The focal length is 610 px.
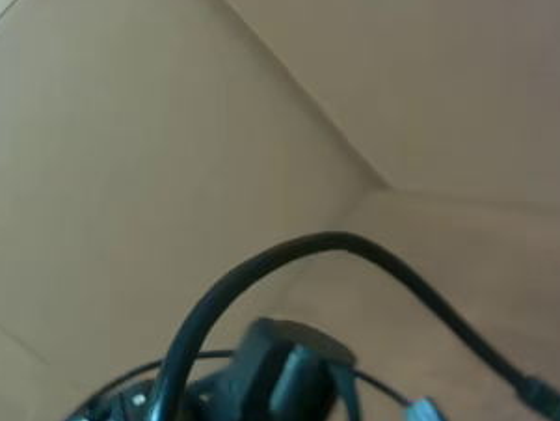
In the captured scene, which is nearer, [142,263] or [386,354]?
[386,354]

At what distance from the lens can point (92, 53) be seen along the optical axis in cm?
92.5

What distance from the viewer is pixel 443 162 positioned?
0.92m

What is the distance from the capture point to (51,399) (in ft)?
3.03

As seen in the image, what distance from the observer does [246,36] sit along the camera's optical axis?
1.05 metres

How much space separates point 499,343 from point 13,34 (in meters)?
0.78

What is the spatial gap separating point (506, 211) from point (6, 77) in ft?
2.44

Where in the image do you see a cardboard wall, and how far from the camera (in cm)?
[131, 125], 96.2 cm

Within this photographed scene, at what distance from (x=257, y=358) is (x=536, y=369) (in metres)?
0.42

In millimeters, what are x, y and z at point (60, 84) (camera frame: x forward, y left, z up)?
(904, 342, 197)

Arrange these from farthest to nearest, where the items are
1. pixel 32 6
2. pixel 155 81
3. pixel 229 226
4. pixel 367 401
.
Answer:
1. pixel 229 226
2. pixel 155 81
3. pixel 32 6
4. pixel 367 401

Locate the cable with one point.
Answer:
(324, 243)

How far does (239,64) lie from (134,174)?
0.26 m

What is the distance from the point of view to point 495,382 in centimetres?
70.0

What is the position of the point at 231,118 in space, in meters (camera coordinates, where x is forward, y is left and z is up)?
(1.046, 0.087, 0.157)

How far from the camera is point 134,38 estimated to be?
3.138 feet

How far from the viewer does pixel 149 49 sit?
0.97m

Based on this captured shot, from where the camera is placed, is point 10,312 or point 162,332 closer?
point 10,312

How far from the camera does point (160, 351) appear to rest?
3.319ft
